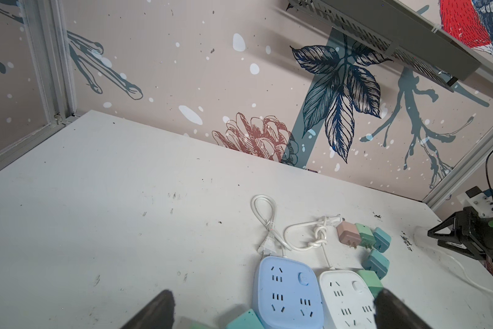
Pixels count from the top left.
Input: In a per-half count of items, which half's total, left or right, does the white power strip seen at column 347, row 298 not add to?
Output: Left
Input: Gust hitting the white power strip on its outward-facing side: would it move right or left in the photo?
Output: Left
